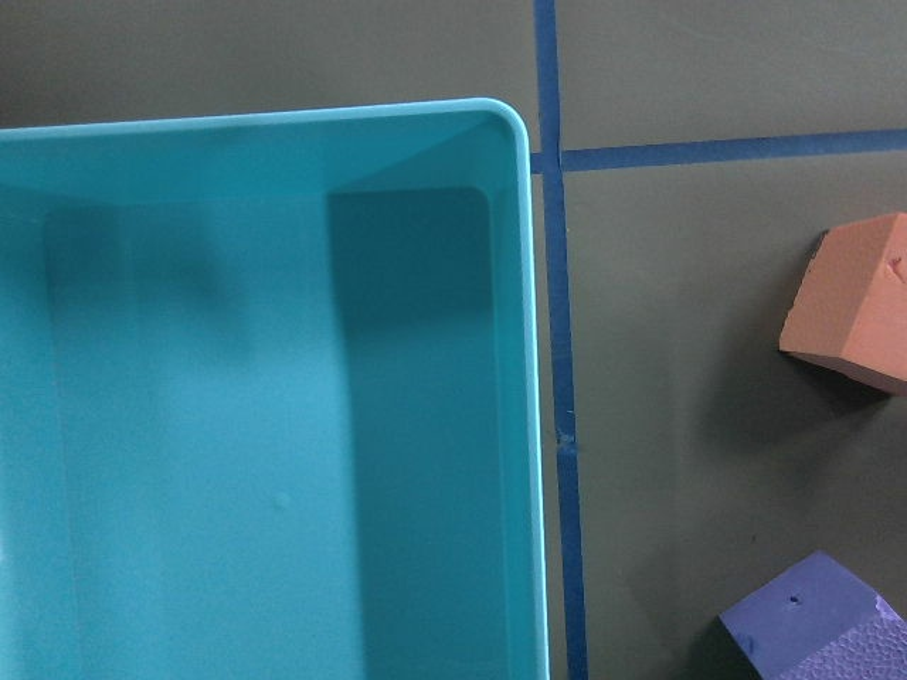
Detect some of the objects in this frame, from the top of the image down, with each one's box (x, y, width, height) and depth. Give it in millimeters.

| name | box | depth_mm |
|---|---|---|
| blue plastic bin | [0, 99, 547, 581] | 330 |
| orange foam block | [779, 212, 128, 183] | 268 |
| purple foam block | [721, 552, 186, 128] | 288 |

